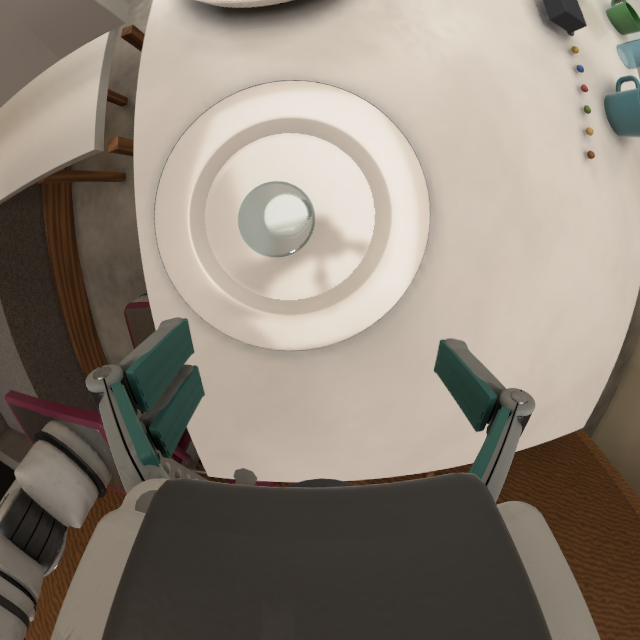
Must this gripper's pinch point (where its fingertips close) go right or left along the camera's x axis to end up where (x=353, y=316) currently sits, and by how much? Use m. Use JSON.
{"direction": "right", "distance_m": 0.040}

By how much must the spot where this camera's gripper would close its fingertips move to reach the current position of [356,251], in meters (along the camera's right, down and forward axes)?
(0.042, -0.094, 0.171)

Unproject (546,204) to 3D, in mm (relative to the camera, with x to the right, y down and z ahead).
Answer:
(318, -162, 278)

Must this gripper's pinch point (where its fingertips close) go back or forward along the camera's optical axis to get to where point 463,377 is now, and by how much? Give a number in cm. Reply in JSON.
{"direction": "back", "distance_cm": 2.7}

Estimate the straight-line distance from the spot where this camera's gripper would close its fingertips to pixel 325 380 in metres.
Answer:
0.252

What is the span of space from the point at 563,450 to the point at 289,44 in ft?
6.737

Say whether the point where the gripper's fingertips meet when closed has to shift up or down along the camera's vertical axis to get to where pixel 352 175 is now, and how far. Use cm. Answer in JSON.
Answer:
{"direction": "up", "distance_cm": 17.2}

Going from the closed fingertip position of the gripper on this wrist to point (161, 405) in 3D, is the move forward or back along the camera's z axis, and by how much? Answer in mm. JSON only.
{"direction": "back", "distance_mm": 32}

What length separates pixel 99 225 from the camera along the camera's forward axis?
938 mm

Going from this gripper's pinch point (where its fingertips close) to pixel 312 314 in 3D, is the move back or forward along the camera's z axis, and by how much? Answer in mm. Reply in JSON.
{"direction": "forward", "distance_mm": 189}

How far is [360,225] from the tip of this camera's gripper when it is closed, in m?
0.206

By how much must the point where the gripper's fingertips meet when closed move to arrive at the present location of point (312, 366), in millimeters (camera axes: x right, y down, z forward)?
(-8, 43, 234)

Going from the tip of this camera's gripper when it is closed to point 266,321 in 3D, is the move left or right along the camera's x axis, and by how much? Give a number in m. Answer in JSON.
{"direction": "left", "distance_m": 0.061}

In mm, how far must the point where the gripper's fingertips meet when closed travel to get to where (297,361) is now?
235

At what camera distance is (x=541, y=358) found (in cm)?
37.8

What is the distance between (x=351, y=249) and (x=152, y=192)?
249mm

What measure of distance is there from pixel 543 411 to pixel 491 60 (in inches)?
24.76

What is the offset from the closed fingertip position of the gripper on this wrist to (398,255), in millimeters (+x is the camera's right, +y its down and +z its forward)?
(88, -89, 162)

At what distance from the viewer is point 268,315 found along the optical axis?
0.320 m

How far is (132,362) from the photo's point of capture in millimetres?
85
